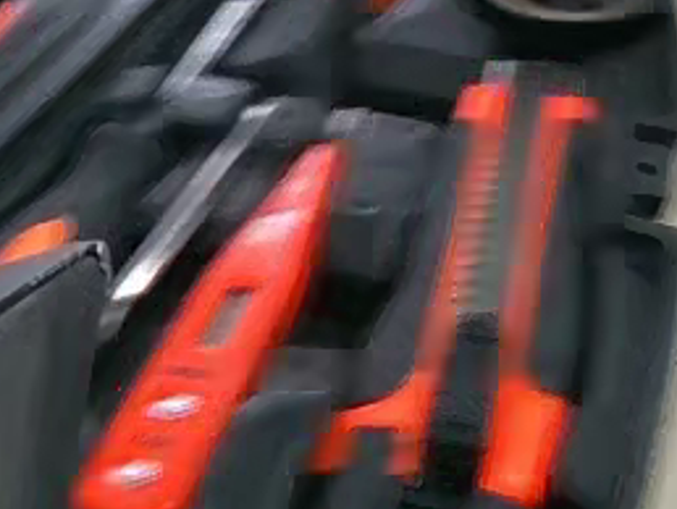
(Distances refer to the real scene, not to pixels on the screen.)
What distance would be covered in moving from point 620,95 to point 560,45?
0.092ft

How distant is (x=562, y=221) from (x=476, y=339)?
0.040m

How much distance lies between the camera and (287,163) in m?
0.227

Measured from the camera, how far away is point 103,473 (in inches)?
6.42

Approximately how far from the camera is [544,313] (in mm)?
193

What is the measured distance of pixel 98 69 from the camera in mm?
245

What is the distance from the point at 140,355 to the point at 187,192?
0.043 metres

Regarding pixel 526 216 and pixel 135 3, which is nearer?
pixel 526 216

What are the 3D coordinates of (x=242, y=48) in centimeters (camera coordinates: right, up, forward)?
(-2.4, 5.3, 26.6)

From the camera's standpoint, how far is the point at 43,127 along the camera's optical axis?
227 mm

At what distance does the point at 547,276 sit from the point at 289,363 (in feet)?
0.174

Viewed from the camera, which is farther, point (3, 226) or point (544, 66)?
point (544, 66)

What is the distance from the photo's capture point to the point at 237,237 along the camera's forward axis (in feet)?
0.677

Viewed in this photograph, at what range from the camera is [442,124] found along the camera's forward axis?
260 millimetres

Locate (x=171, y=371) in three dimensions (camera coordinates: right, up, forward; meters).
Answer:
(-0.028, -0.020, 0.179)

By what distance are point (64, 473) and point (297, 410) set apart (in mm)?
86

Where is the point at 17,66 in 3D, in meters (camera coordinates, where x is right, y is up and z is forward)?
(-0.074, 0.043, 0.239)

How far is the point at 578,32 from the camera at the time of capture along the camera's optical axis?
26.9cm

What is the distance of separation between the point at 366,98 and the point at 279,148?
0.041 m

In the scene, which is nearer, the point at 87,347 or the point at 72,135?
the point at 87,347

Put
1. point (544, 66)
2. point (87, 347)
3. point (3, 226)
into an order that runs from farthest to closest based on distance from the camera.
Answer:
point (544, 66)
point (3, 226)
point (87, 347)

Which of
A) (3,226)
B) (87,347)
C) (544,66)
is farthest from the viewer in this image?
(544,66)

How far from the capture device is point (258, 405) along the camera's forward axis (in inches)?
6.83
